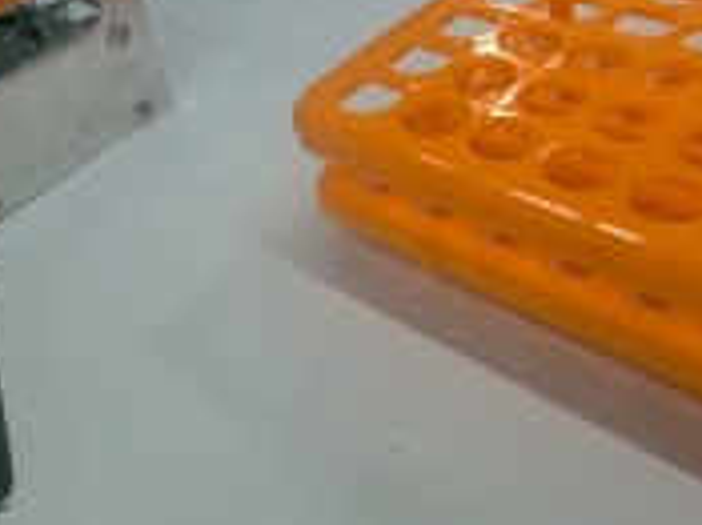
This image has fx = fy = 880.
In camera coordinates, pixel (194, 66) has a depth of 14.8 in.
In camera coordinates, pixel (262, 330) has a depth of 9.9 in.
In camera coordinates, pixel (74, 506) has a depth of 8.4 in.
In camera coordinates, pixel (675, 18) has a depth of 9.9 in.
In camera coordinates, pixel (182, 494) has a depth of 8.4 in.
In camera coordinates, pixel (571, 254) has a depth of 7.9 in.
